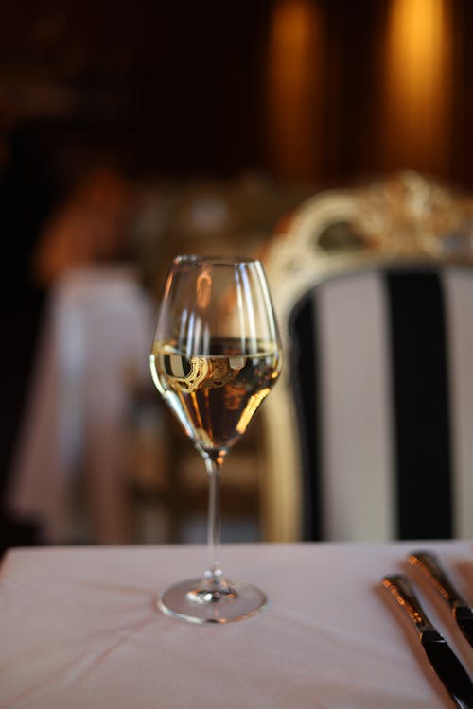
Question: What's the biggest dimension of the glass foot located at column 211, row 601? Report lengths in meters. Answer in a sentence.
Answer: Measured end to end, the glass foot located at column 211, row 601 is approximately 0.070 meters.

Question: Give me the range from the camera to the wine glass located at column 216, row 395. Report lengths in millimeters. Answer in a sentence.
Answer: In camera coordinates, the wine glass located at column 216, row 395 has a depth of 916 millimeters.

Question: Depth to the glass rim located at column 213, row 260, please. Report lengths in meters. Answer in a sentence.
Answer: The depth of the glass rim located at column 213, row 260 is 0.926 meters.

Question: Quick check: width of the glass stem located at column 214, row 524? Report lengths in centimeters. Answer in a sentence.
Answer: The width of the glass stem located at column 214, row 524 is 0.8 centimeters.

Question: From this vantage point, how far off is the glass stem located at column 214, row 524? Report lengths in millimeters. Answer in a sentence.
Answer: In camera coordinates, the glass stem located at column 214, row 524 has a depth of 929 millimeters.

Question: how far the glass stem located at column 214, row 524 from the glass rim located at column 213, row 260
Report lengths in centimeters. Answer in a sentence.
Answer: The direct distance between the glass stem located at column 214, row 524 and the glass rim located at column 213, row 260 works out to 17.2 centimeters.

